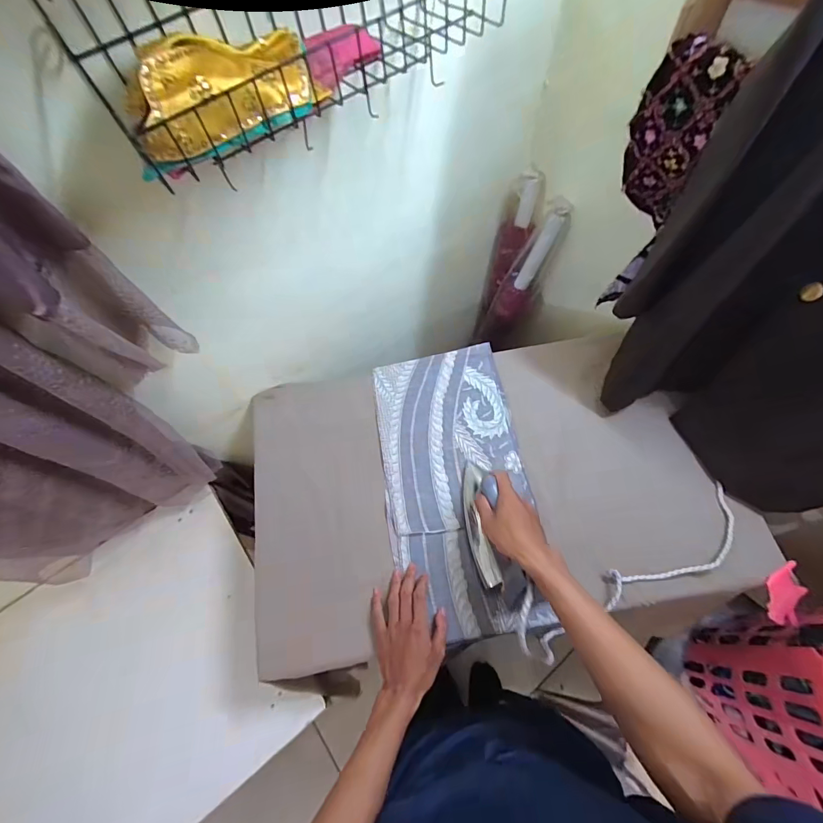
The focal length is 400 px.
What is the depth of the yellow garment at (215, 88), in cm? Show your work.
Opposite edges: (132, 116), (300, 40)
True size ≈ 16.1 cm
Size in the image = √((300 - 132)² + (116 - 40)²) = 184 px
Depth = focal length × true size / size in the image = 400 × 16.1 / 184 = 35.0 cm
